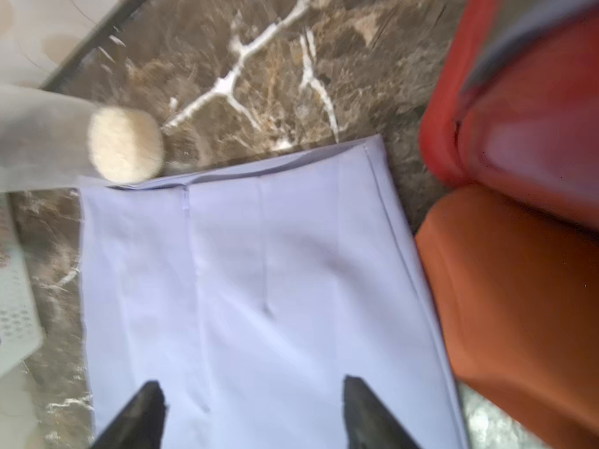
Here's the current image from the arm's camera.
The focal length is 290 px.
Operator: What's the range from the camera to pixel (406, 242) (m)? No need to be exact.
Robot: about 0.18 m
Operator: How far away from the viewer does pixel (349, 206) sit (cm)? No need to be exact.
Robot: about 19 cm
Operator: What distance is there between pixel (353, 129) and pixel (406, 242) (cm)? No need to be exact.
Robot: about 7 cm
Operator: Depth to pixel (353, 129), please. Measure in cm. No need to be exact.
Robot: about 19 cm
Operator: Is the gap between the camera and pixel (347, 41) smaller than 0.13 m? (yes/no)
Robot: no
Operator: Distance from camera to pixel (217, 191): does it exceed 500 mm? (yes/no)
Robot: no
